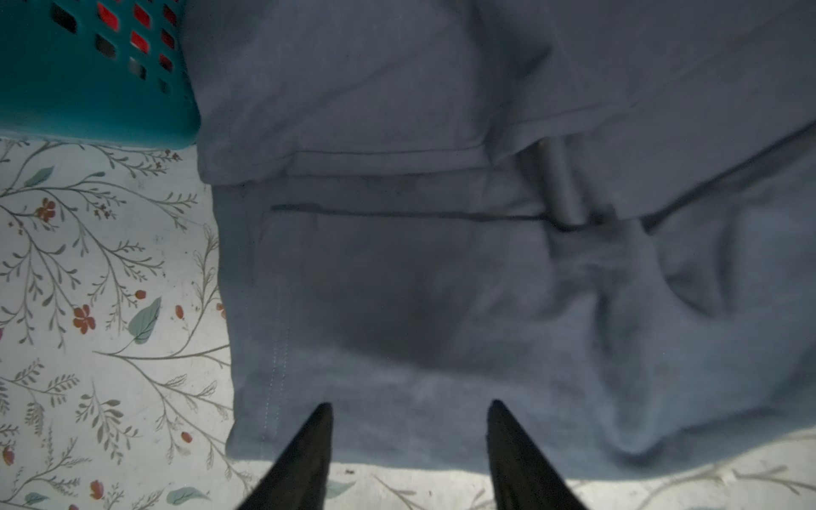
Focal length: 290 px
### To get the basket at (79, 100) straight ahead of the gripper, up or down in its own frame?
up

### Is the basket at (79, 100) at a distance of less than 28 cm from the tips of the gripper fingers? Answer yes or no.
yes

